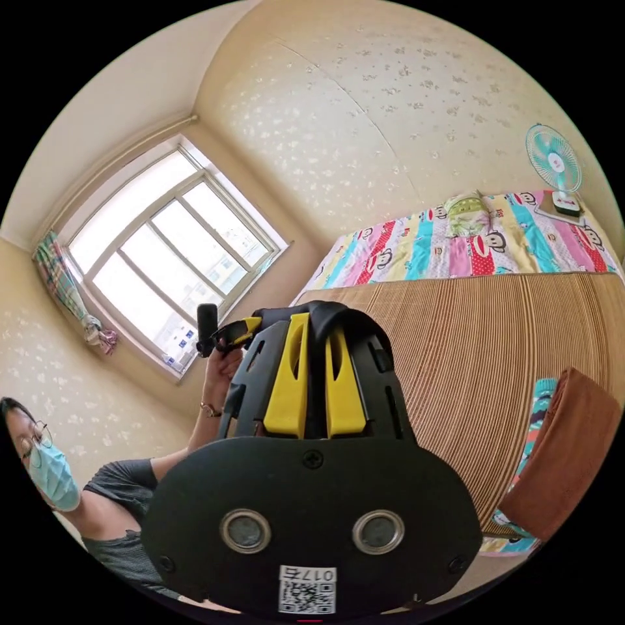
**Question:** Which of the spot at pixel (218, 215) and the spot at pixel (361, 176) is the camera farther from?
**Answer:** the spot at pixel (218, 215)

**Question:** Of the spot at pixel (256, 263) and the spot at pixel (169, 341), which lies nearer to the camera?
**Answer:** the spot at pixel (169, 341)

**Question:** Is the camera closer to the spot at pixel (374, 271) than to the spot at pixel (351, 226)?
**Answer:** yep

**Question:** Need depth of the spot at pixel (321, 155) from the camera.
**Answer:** approx. 1.21 m

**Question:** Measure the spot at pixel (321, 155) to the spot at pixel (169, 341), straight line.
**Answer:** approx. 2.30 m

